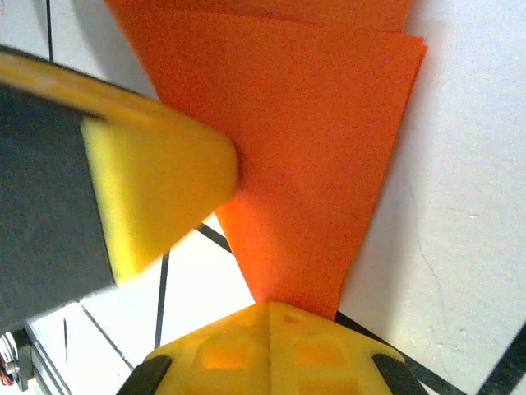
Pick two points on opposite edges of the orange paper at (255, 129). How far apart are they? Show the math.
Physical size ≈ 6.6 cm
Edges: (240, 267), (268, 19)
Apparent size = √((268 − 240)² + (267 − 19)²) = 250 px
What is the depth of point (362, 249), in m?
0.073
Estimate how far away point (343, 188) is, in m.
0.071
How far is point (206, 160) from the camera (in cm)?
7.7
